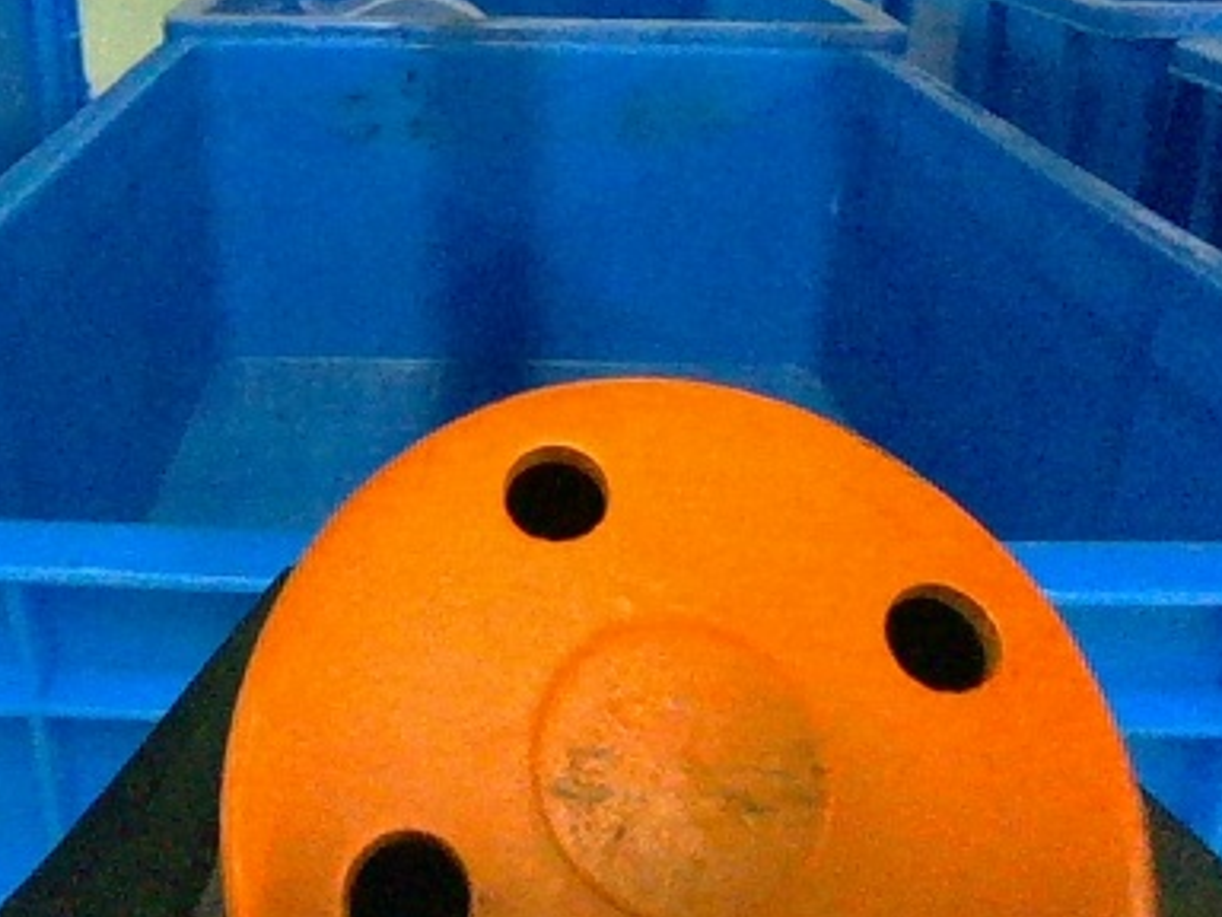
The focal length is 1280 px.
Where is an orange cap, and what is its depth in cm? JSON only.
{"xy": [663, 730], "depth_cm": 6.3}
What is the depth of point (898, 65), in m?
0.54
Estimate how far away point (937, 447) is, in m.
0.46
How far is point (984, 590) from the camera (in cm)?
6.8
